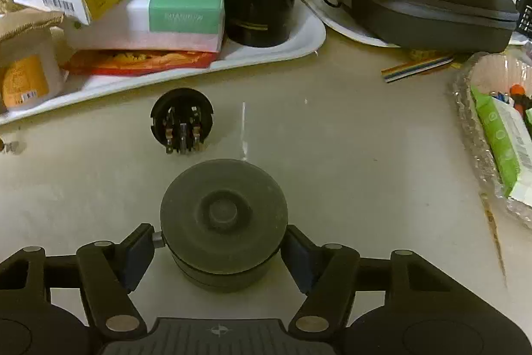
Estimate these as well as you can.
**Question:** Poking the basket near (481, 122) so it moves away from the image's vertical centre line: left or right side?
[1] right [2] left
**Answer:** 2

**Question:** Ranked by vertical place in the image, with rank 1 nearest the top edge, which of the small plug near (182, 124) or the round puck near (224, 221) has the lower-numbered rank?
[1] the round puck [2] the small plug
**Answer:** 2

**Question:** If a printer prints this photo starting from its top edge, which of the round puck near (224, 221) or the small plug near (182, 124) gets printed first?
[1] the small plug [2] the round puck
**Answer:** 1

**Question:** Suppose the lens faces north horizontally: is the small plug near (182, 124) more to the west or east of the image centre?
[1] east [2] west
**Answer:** 2

